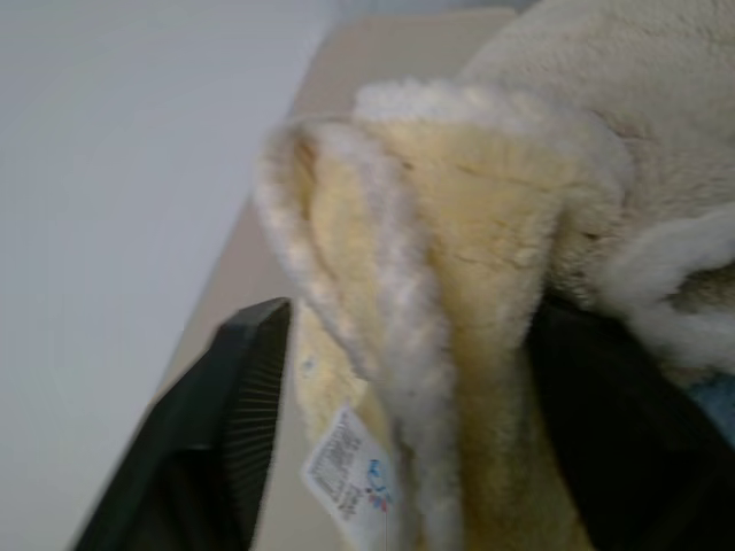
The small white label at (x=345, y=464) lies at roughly 118 millimeters from the camera.
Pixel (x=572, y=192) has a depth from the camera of 74 millimeters.
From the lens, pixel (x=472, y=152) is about 76 millimeters away.
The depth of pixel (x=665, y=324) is 74 millimeters.
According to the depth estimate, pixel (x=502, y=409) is 80 millimeters from the camera.
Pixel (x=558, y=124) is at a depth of 74 millimeters.
